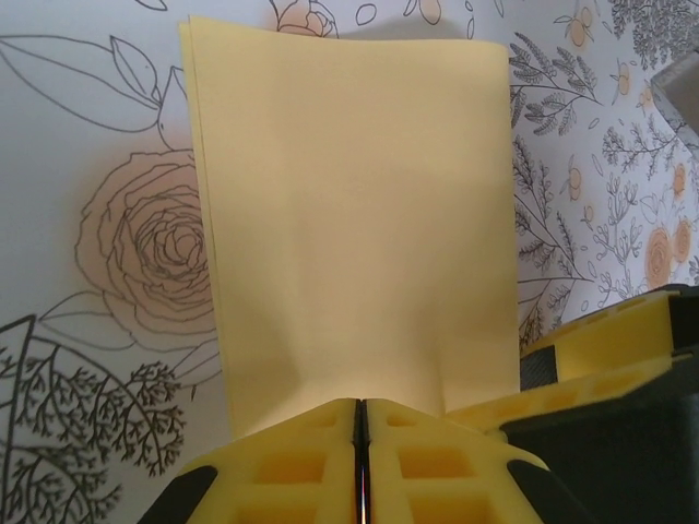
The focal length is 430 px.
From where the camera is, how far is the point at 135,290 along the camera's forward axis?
0.270ft

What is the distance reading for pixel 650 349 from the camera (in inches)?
5.42

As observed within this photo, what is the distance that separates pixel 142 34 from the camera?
0.264 feet

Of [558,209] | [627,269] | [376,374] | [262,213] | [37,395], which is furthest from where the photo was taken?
[627,269]

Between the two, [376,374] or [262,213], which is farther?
[376,374]

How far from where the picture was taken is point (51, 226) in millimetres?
74

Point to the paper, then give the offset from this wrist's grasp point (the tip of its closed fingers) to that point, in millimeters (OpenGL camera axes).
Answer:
[350, 218], offset (-3, 46, -18)

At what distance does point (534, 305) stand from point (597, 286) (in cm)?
5.5

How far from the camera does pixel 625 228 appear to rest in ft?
0.701

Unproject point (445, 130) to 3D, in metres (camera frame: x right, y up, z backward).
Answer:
(0.028, 0.040, -0.128)

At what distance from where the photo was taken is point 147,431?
0.278ft

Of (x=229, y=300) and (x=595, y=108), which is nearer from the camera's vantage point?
(x=229, y=300)

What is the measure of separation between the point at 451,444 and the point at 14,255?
0.079m

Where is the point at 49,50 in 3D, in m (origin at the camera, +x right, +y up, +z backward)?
(-0.052, 0.036, -0.072)

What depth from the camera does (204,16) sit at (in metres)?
0.087

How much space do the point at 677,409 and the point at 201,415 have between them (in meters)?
0.090

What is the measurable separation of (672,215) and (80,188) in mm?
299

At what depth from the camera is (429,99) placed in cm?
12.4
